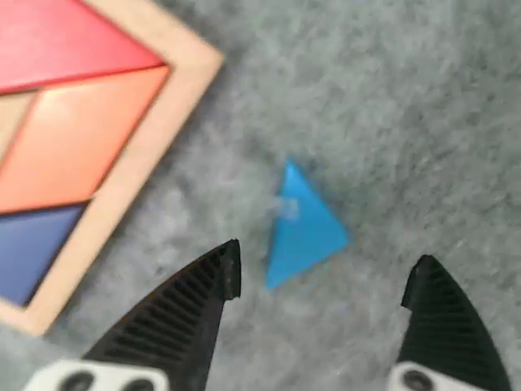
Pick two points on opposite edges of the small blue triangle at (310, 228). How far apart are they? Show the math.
Actual span ≈ 2.5 cm
Opposite edges: (273, 222), (346, 235)
Span in the image = sqrt((346 - 273)^2 + (235 - 222)^2) = 74 px
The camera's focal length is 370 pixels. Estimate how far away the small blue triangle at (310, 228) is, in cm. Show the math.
Distance = focal length * actual span / span in the image = 370 * 2.5 / 74 = 12.5 cm
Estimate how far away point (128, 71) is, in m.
0.098
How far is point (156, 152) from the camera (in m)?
0.108
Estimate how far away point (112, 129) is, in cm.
10.4
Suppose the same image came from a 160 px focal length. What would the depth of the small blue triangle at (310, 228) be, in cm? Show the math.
Distance = focal length * actual span / span in the image = 160 * 2.5 / 74 = 5.4 cm
